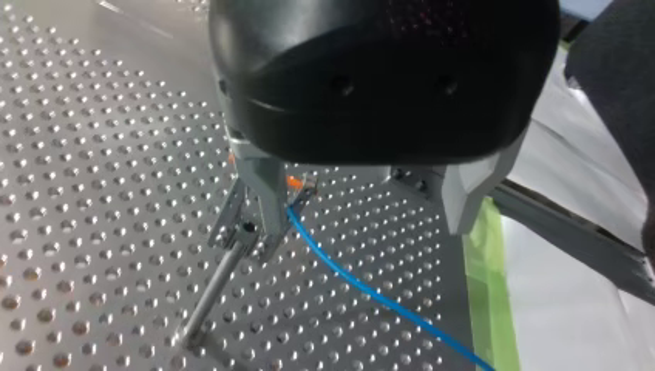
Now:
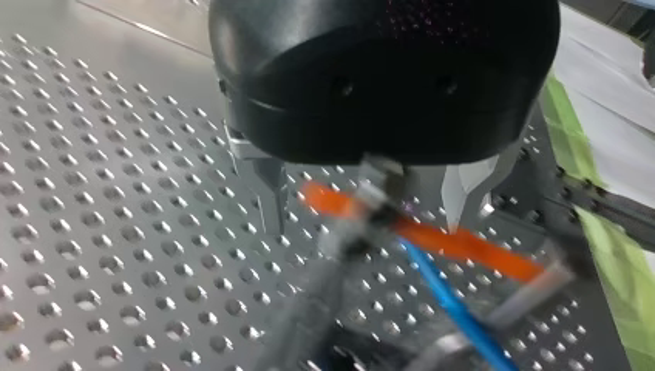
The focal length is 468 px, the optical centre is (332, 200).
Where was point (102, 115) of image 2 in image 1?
[112, 94]
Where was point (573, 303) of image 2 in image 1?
[437, 246]
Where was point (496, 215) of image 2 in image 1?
[392, 183]
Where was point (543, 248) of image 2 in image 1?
[422, 206]
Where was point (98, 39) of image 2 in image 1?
[105, 34]
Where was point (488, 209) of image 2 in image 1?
[388, 178]
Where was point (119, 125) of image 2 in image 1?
[124, 102]
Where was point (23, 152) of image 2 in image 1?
[61, 118]
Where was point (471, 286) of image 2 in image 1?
[364, 228]
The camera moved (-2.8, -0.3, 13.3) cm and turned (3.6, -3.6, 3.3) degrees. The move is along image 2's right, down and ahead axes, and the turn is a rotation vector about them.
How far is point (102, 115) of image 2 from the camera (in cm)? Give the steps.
In image 1: (112, 94)
Lens distortion: small
Without the rotation = (112, 94) rotated by (-3.6, 3.6, -3.3) degrees = (144, 138)
Parallax in x = 144 − 102 = 42 px
Pixels from centre = 144 − 332 = -188 px
Depth = (focal length × move right − pixels from centre × move ahead) / parallax = (468 × (-2.8) − (-188) × 13.3) / 42 = (-1310.4 − (-2500.4)) / 42 = 1190 / 42 = 28.3 cm
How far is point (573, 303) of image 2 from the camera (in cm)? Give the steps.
In image 1: (437, 246)
Lens distortion: small
Without the rotation = (437, 246) rotated by (-3.6, 3.6, -3.3) degrees = (473, 270)
Parallax in x = 473 − 573 = -100 px
Pixels from centre = 473 − 332 = 141 px
Depth = (focal length × move right − pixels from centre × move ahead) / parallax = (468 × (-2.8) − 141 × 13.3) / (-100) = (-1310.4 − 1875.3) / (-100) = -3185.7 / (-100) = 31.9 cm
